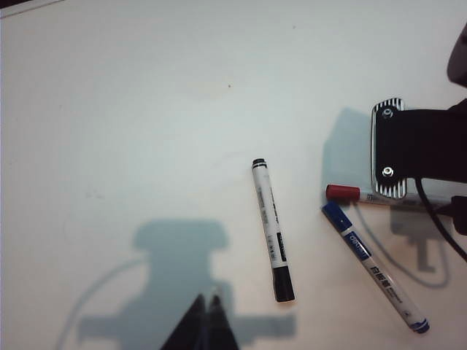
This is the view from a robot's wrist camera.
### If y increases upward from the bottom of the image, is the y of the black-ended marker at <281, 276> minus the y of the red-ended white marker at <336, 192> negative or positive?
Negative

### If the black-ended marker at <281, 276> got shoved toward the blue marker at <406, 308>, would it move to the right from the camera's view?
Yes

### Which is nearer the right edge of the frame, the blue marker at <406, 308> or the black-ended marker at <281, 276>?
The blue marker

